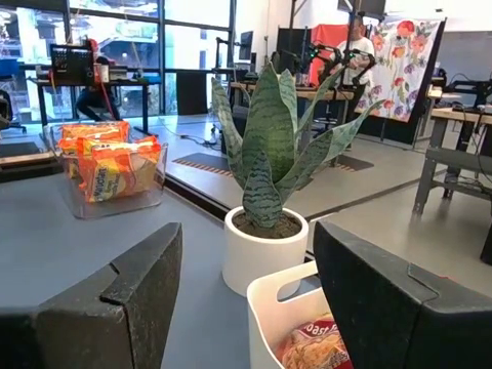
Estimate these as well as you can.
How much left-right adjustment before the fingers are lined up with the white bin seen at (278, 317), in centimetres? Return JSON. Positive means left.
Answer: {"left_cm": -4}
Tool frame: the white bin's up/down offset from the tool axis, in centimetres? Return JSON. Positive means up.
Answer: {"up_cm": -15}
